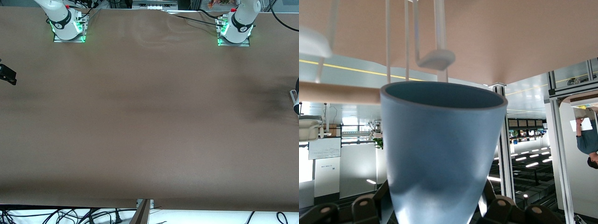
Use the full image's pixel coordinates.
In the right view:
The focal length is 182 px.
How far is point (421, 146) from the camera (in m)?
0.088
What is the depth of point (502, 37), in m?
0.393
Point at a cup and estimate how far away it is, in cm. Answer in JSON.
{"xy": [441, 154], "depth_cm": 8.9}
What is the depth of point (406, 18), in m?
0.291
